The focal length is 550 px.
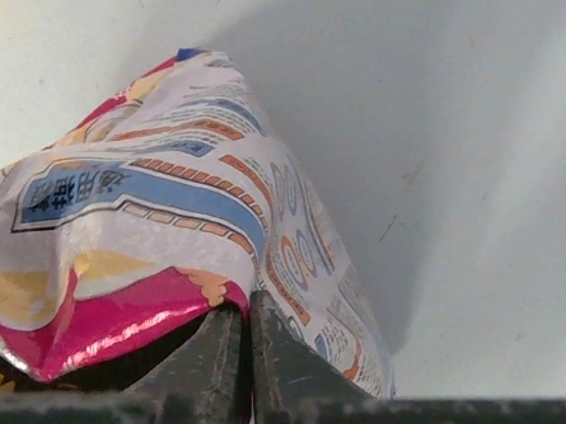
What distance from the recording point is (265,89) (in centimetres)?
46.7

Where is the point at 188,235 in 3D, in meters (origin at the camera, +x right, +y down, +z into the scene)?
(-0.027, 0.007, 0.156)

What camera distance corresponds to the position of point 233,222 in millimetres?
163

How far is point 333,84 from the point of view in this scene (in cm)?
47.1

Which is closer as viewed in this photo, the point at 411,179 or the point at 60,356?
the point at 60,356

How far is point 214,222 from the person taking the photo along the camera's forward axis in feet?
0.528

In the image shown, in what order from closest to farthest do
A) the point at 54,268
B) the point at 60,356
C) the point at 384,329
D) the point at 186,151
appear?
the point at 60,356 → the point at 54,268 → the point at 186,151 → the point at 384,329

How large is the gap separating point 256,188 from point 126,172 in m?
0.044

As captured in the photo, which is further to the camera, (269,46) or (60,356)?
(269,46)

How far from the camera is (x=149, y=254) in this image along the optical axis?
152 millimetres

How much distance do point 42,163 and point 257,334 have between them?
141mm

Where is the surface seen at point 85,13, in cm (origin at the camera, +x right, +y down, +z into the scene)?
(-16.9, -17.0, 46.3)

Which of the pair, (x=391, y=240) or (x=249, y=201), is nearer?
(x=249, y=201)

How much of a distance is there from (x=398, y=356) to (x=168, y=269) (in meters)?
0.347

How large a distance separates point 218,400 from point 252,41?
16.80 inches

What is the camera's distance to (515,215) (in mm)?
471

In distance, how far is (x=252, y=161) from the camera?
20.8cm

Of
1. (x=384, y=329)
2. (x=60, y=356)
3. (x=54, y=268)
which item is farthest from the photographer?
(x=384, y=329)

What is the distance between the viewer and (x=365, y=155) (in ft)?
1.533

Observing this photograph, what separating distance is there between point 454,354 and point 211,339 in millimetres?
397

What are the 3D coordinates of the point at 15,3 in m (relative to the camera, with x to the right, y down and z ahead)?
(-0.229, -0.179, 0.460)

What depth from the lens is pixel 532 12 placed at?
48.9 cm

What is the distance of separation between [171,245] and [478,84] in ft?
1.307
